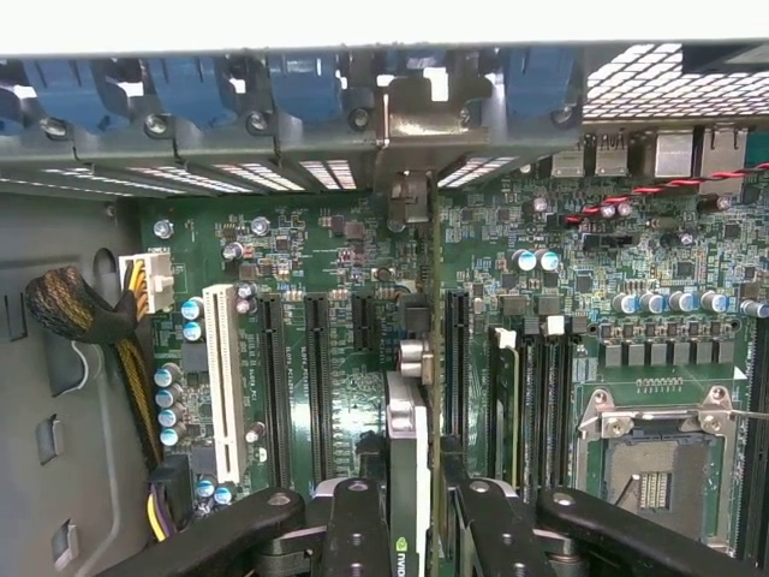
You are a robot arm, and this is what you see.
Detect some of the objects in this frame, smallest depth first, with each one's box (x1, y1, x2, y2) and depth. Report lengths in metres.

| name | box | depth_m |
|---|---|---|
| blue plastic latch | [24, 60, 129, 133] | 0.082 |
| blue plastic latch | [147, 56, 238, 130] | 0.082 |
| blue plastic latch | [501, 47, 574, 119] | 0.083 |
| blue plastic latch | [268, 53, 342, 124] | 0.083 |
| black yellow cable bundle | [25, 262, 162, 471] | 0.141 |
| white power connector | [119, 252, 174, 314] | 0.193 |
| white PCI slot | [203, 284, 246, 483] | 0.198 |
| blue silver capacitor | [180, 297, 204, 321] | 0.203 |
| blue silver capacitor | [183, 321, 203, 341] | 0.205 |
| black PCIe slot | [443, 291, 470, 451] | 0.208 |
| black PCIe slot | [351, 293, 376, 352] | 0.208 |
| black PCIe slot | [257, 295, 291, 487] | 0.209 |
| blue silver capacitor | [154, 363, 181, 388] | 0.210 |
| black PCIe slot | [304, 293, 333, 484] | 0.211 |
| blue silver capacitor | [160, 423, 186, 447] | 0.212 |
| blue silver capacitor | [213, 482, 237, 506] | 0.216 |
| blue silver capacitor | [195, 475, 216, 499] | 0.216 |
| green motherboard | [142, 174, 769, 551] | 0.216 |

